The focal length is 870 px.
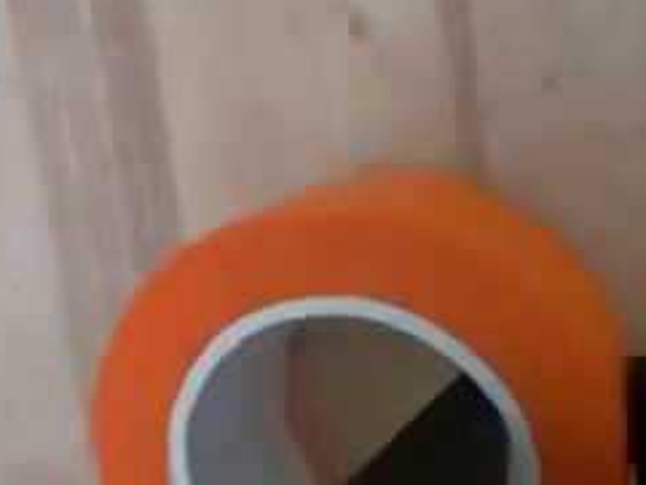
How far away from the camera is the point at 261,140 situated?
0.421ft

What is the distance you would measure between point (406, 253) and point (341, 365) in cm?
3.6

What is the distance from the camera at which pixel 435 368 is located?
0.117 meters

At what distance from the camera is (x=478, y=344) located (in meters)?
0.090

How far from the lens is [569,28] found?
0.343ft

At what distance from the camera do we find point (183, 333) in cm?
10.5

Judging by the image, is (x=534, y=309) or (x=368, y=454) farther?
(x=368, y=454)

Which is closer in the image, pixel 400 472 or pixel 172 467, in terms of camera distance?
pixel 400 472

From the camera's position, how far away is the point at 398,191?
4.11 inches

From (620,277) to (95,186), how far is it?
0.083 metres

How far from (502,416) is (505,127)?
3.9cm

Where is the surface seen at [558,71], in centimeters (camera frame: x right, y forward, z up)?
(3.0, 10.6, 2.2)

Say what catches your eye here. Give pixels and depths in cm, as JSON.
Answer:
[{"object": "orange tape roll", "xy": [357, 387], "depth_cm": 12.3}]

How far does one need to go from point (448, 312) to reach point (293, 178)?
0.043 meters

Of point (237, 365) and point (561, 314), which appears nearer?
point (561, 314)

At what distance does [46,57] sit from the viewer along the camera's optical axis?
0.469 ft

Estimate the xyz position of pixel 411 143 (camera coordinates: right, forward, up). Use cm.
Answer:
(1.2, 11.8, 1.3)

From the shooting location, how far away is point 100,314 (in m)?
0.149
